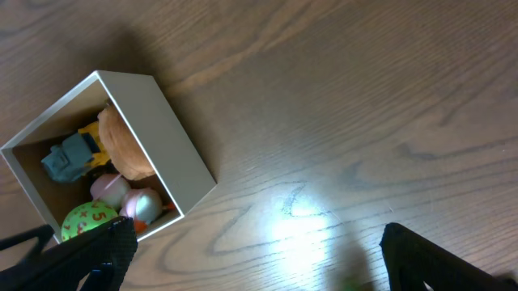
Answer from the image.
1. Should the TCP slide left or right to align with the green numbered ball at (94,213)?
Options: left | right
left
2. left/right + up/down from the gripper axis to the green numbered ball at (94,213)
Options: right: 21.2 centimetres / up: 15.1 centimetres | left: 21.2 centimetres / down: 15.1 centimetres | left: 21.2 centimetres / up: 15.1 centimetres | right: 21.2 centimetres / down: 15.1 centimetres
left: 21.2 centimetres / down: 15.1 centimetres
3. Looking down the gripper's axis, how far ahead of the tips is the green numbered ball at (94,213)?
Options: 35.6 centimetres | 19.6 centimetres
19.6 centimetres
